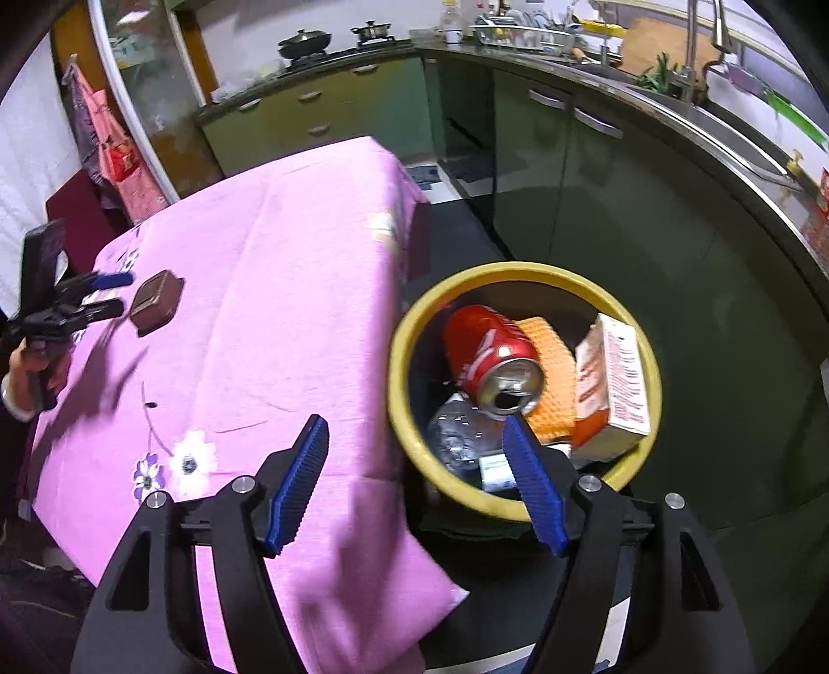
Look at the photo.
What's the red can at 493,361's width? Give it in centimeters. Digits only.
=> 6.2
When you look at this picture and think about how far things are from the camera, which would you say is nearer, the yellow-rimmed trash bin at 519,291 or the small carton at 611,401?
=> small carton
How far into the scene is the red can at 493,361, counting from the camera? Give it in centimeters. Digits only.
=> 21.9
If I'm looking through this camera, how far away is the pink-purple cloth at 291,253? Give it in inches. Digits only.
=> 11.1
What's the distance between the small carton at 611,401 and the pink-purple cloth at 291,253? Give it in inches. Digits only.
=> 11.7
